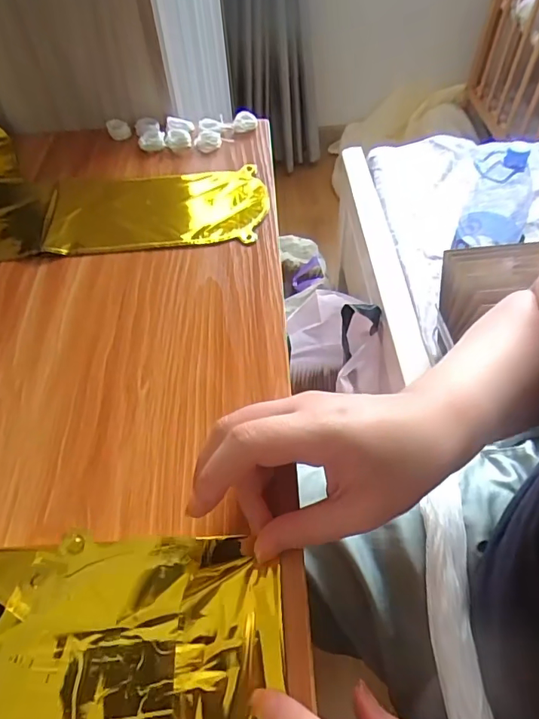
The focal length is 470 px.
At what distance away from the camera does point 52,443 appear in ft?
0.973

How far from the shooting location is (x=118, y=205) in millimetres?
463

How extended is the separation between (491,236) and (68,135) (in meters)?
0.738

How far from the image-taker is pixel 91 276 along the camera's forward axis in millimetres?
400

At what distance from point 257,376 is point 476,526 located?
264 mm

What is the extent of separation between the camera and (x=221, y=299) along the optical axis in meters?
0.374

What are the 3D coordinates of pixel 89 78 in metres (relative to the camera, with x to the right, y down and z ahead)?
(-0.203, -0.315, 0.532)

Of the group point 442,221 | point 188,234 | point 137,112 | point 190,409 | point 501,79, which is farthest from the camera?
point 501,79

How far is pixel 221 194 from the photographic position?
466mm

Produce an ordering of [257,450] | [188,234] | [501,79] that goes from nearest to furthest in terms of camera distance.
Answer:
[257,450] → [188,234] → [501,79]

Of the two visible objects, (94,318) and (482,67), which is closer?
(94,318)

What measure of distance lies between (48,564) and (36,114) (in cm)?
54.4

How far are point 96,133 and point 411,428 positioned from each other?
1.693 ft

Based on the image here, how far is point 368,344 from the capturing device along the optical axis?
0.860m

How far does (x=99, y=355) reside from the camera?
1.133 ft

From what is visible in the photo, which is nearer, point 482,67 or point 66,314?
point 66,314

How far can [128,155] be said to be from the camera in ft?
1.711

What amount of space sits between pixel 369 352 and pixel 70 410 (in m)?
0.628

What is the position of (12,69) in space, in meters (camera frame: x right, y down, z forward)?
(-0.282, -0.317, 0.518)

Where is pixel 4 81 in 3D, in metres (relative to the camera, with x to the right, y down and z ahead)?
(-0.296, -0.309, 0.526)

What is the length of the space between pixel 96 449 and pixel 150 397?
4.8cm

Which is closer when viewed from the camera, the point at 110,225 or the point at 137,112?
the point at 110,225

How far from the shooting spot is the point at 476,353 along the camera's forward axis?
0.341m
